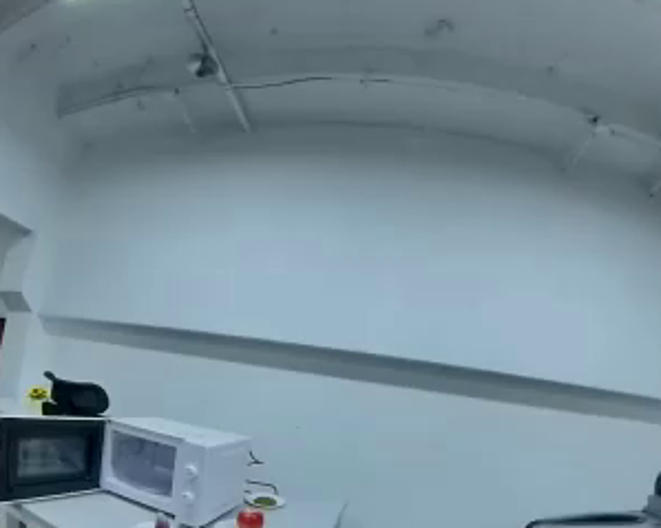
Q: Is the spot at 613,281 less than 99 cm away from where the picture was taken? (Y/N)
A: N
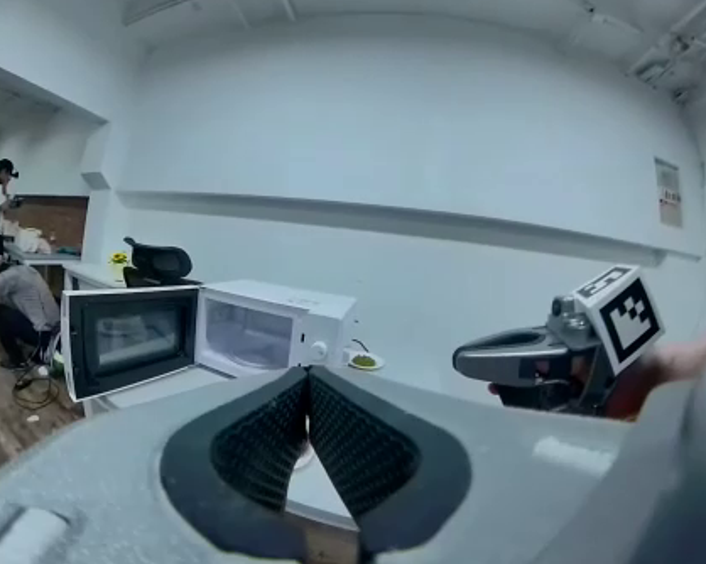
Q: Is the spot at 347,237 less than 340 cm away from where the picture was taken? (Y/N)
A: Y
